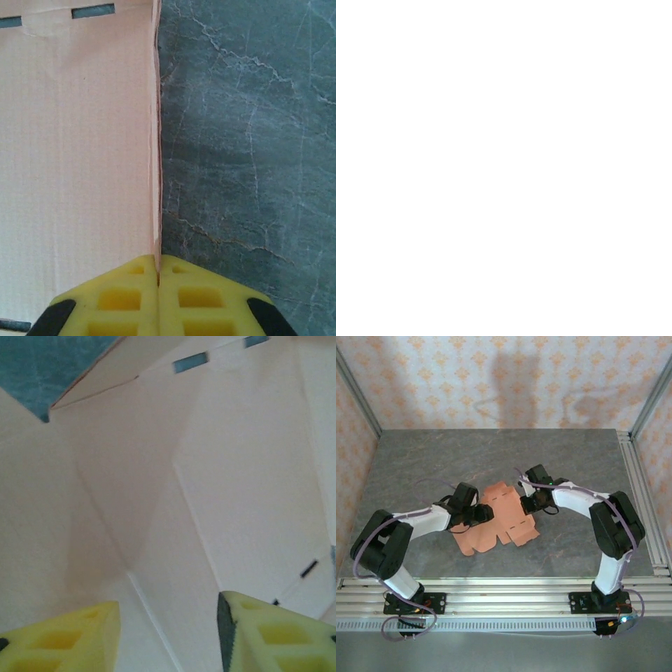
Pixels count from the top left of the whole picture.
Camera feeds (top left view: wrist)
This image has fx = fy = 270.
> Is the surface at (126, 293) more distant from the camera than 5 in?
No.
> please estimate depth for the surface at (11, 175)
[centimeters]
Roughly 12.5 cm.
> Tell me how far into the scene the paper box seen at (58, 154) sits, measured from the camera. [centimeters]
Roughly 12.2 cm.
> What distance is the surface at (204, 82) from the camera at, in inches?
Roughly 4.4 in.
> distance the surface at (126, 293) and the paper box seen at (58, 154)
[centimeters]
Roughly 7.4 cm.
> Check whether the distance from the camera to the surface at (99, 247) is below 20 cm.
Yes.
